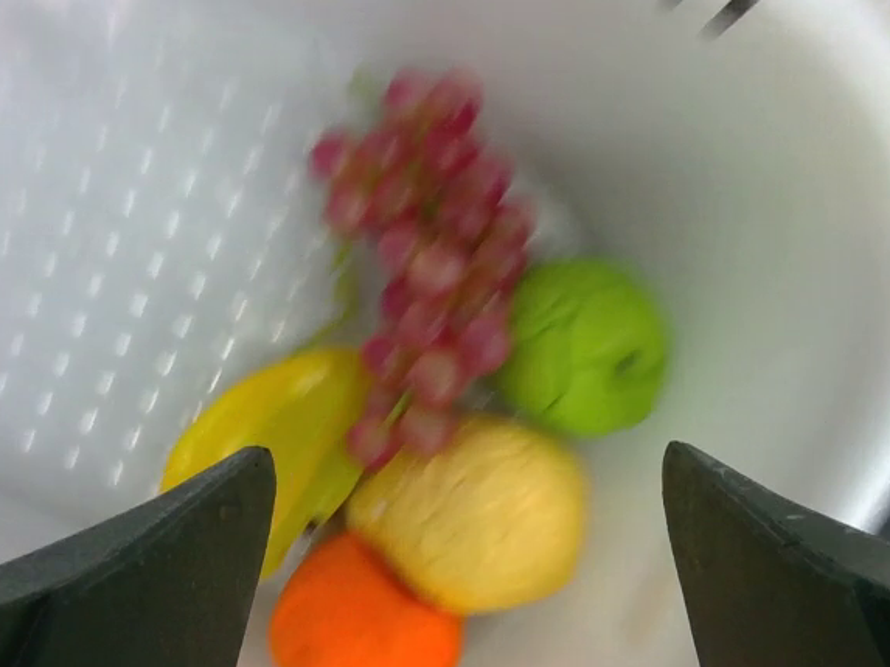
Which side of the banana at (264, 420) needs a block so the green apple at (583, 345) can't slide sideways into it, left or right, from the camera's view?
right

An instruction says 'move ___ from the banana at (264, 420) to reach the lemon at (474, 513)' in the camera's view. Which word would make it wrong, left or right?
left

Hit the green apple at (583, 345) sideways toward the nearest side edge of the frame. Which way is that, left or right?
right

